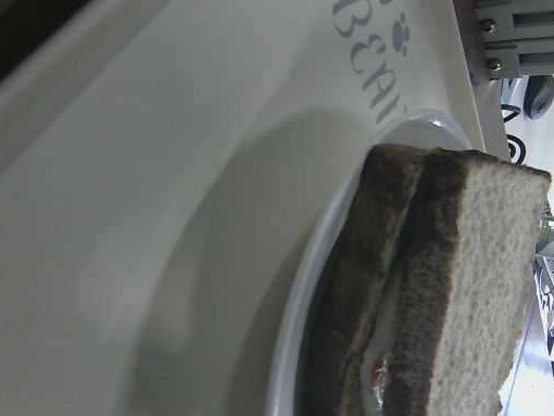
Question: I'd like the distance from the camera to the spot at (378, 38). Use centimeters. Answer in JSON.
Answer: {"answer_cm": 23.3}

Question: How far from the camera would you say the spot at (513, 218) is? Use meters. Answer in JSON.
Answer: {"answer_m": 0.206}

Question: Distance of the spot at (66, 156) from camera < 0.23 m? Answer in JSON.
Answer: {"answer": true}

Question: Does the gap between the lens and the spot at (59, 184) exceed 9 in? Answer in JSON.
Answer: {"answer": false}

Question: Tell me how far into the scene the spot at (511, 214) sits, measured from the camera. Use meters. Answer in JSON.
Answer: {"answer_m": 0.202}

